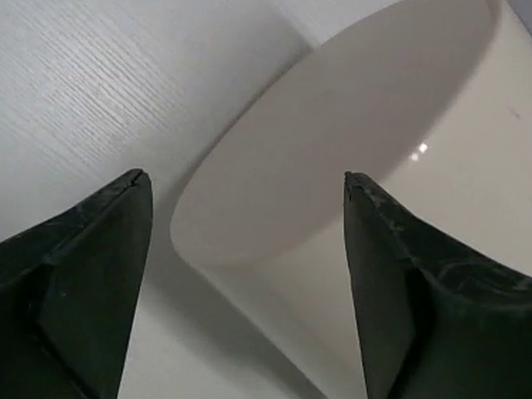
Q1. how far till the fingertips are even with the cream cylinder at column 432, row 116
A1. 0.068m.

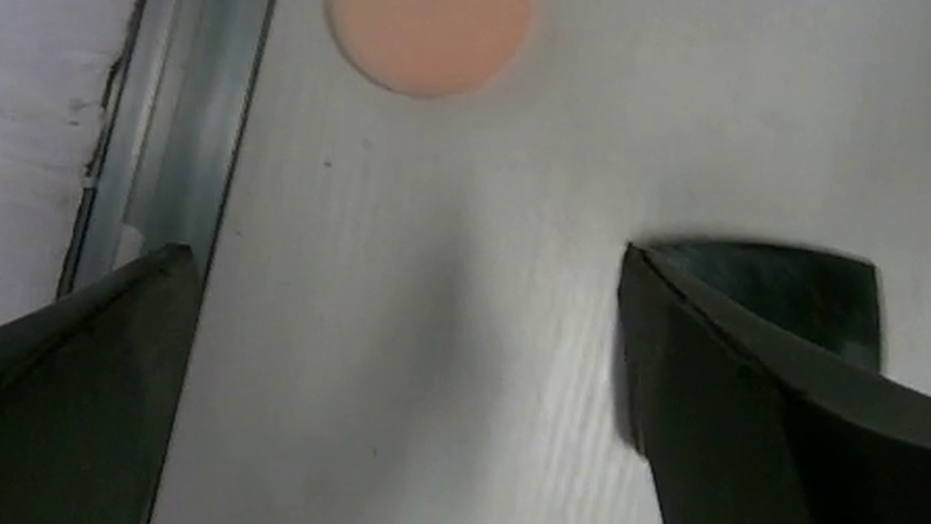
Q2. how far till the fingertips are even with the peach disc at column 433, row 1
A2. 0.113m.

